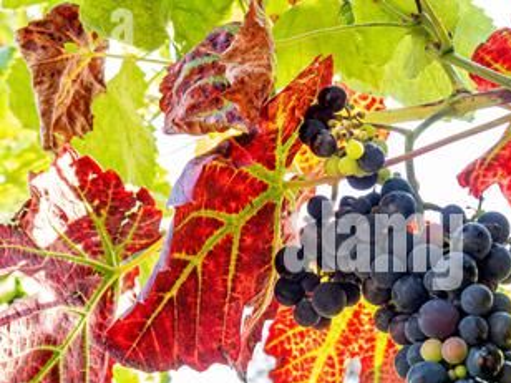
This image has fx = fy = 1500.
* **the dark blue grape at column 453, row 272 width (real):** 1.8 cm
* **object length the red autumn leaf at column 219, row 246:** 14.1 cm
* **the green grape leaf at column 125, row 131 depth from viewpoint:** 74.2 cm
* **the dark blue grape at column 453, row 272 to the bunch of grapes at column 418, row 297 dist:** 1.8 cm
